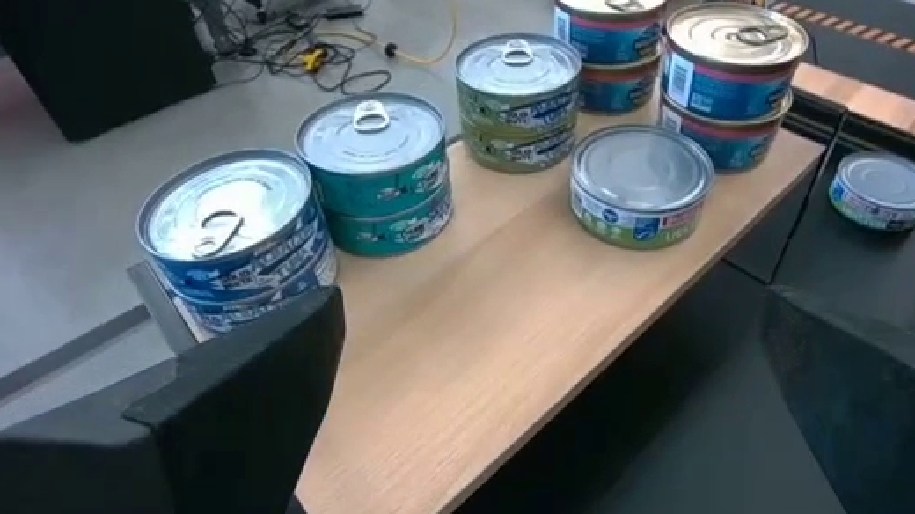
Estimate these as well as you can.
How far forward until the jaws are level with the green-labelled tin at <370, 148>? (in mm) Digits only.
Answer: 219
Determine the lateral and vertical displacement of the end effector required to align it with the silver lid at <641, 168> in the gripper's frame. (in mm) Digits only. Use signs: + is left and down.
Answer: -74, 40
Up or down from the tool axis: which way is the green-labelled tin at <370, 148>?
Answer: down
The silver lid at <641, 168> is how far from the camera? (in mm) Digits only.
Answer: 348
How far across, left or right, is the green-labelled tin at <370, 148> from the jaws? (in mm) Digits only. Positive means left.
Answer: 86
